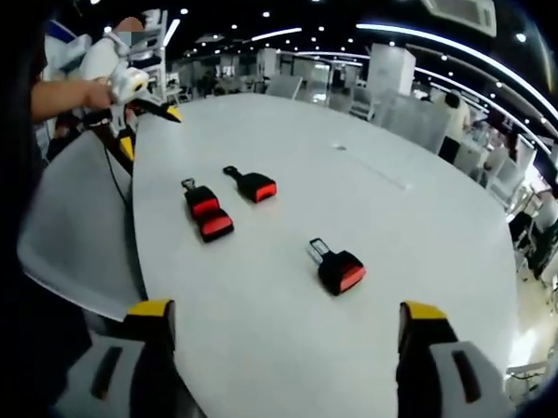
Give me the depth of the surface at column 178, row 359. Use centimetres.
Close to 14.7 cm.
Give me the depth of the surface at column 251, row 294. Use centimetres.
Close to 22.5 cm.
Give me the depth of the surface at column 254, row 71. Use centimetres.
Close to 496.4 cm.
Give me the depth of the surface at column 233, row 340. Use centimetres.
Close to 17.8 cm.
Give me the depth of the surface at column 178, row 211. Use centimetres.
Close to 33.5 cm.
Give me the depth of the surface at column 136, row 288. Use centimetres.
Close to 21.5 cm.
